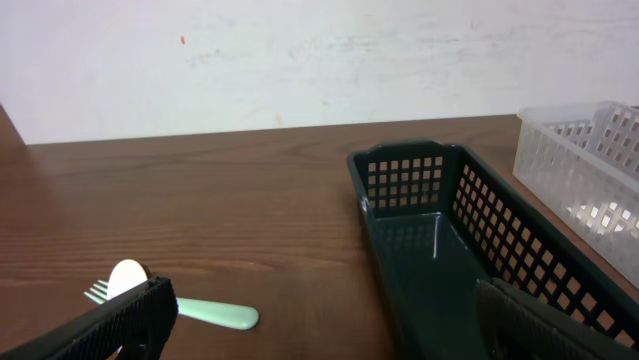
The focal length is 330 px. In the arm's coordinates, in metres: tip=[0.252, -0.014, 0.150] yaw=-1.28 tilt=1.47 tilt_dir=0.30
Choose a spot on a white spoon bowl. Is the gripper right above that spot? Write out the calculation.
White spoon bowl: at (127, 277)
Going straight down, the gripper lands: below the image
Error right in the image ≈ -0.191 m
Error up in the image ≈ 0.147 m
Image right, in the arm's axes = (cos(yaw), sin(yaw)) = (cos(-1.28), sin(-1.28)) = (0.287, -0.958)
Image up, in the arm's axes = (-sin(yaw), cos(yaw)) = (0.958, 0.287)
Move = error right * image right + error up * image up = -0.191 * (0.287, -0.958) + 0.147 * (0.958, 0.287) = (0.086, 0.225) m
Target = tip + move = (0.252, -0.014) + (0.086, 0.225) = (0.338, 0.211) m
Distance to move = sqrt(0.086^2 + 0.225^2) = 0.241 m
Lined up (within 0.02 m)? 0.241 >= 0.02, so no
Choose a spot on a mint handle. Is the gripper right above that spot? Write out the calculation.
Mint handle: at (216, 314)
Going straight down, the gripper lands: below the image
Error right in the image ≈ -0.096 m
Error up in the image ≈ 0.110 m
Image right, in the arm's axes = (cos(yaw), sin(yaw)) = (cos(-1.28), sin(-1.28)) = (0.287, -0.958)
Image up, in the arm's axes = (-sin(yaw), cos(yaw)) = (0.958, 0.287)
Move = error right * image right + error up * image up = -0.096 * (0.287, -0.958) + 0.110 * (0.958, 0.287) = (0.078, 0.124) m
Target = tip + move = (0.252, -0.014) + (0.078, 0.124) = (0.330, 0.110) m
Distance to move = sqrt(0.078^2 + 0.124^2) = 0.146 m
Lined up (within 0.02 m)? 0.146 >= 0.02, so no
